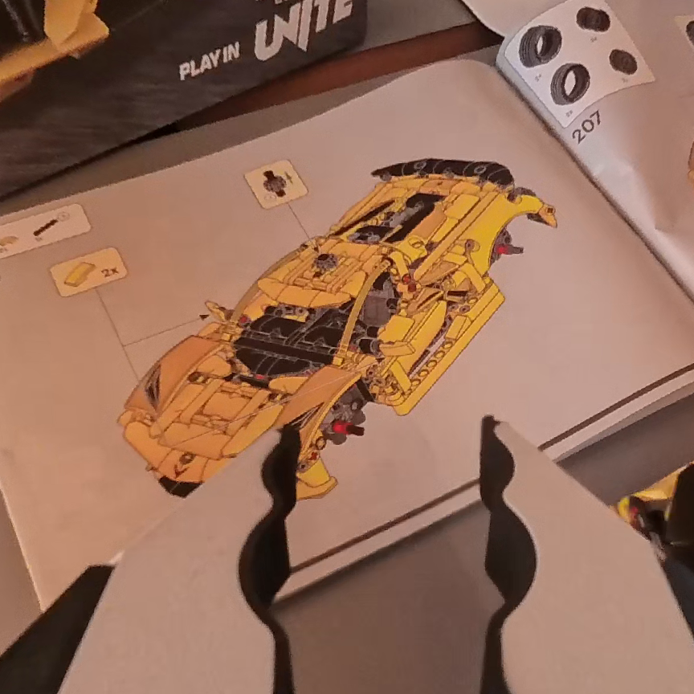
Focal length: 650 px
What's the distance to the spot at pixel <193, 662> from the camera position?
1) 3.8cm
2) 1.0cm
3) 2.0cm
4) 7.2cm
4
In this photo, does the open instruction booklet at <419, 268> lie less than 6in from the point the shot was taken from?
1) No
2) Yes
1
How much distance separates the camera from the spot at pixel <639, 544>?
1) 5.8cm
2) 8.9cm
2
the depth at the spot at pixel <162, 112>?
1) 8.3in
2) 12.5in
2
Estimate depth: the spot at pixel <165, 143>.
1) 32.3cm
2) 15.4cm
1
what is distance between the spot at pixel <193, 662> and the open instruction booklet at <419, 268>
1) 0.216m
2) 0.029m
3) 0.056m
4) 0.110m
1
